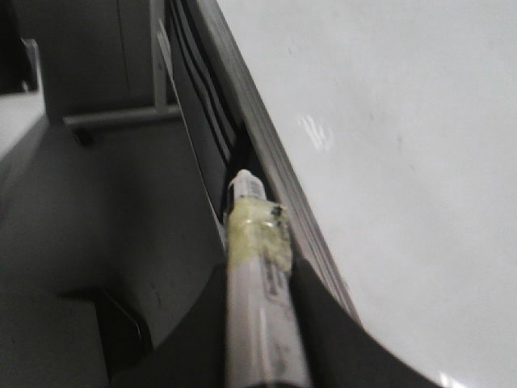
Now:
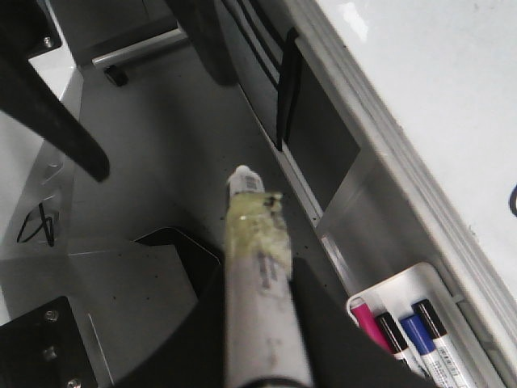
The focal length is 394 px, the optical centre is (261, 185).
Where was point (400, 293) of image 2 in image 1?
hidden
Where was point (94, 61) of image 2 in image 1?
[65, 120]
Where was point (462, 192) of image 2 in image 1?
[341, 251]
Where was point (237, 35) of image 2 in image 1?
[202, 117]
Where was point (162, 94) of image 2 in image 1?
[124, 160]
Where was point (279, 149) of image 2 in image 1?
[220, 221]
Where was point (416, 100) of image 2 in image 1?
[318, 176]
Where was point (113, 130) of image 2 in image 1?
[65, 184]
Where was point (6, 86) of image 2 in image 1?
moved
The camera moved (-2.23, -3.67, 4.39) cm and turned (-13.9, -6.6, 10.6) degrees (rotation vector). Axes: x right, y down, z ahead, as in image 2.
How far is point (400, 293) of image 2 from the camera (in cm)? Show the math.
Same point in image 1: hidden, so can't triangulate
Estimated depth ≈ 36.1 cm
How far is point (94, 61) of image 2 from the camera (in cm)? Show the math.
Same point in image 1: (65, 120)
Lens distortion: small
With the camera's turn undone = (65, 120) rotated by (13.9, 6.6, -10.6) degrees = (92, 57)
Disparity in y = 57 − 61 = -4 px, too small to triangulate
Estimated depth ≈ 120.1 cm
